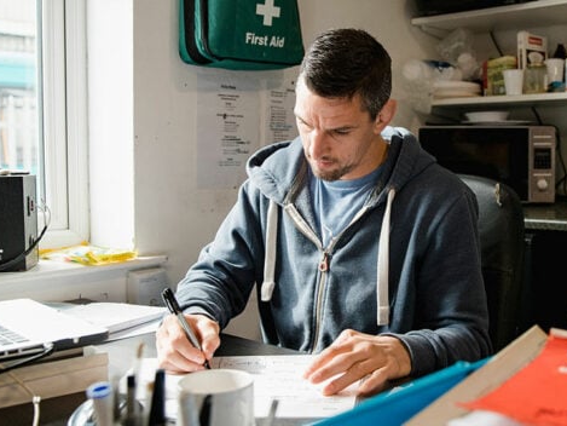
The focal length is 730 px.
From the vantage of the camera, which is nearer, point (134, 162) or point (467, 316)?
point (467, 316)

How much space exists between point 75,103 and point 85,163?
17 centimetres

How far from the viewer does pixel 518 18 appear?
270cm

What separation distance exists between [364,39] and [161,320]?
659mm

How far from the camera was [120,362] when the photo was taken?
47.1 inches

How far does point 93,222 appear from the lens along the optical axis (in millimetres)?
2085

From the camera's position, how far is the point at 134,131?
1923 mm

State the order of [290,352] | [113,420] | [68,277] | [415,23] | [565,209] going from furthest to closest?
[415,23] > [565,209] > [68,277] > [290,352] > [113,420]

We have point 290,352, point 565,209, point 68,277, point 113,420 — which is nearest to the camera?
point 113,420

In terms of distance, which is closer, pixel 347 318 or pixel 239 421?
pixel 239 421

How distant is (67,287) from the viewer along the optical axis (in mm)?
1793

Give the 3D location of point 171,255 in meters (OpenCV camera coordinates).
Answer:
(-0.31, 0.12, 2.05)

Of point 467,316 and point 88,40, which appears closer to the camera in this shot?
point 467,316

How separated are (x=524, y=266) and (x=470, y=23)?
62.4 inches

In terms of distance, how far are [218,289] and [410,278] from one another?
373mm

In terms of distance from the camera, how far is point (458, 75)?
2.86 metres

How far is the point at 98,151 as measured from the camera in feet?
6.69

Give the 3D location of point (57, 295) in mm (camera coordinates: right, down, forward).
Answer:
(-537, 198, 1778)

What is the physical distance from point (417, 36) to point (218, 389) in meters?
2.40

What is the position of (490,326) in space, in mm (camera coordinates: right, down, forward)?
(401, 219, 1390)

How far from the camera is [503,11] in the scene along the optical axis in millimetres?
2589

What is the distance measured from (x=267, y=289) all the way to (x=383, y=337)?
0.43 metres

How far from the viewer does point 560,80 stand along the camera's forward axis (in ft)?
8.50
